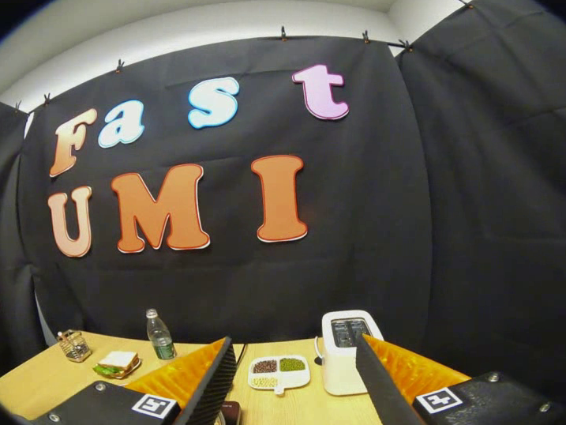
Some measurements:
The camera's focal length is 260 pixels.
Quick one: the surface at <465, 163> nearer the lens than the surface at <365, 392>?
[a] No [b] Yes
[a] No
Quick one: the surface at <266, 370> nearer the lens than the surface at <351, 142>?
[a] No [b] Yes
[b] Yes
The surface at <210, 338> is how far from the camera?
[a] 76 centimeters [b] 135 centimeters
[a] 76 centimeters
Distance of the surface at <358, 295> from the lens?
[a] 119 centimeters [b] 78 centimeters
[b] 78 centimeters
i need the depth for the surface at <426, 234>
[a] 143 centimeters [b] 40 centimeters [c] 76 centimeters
[c] 76 centimeters
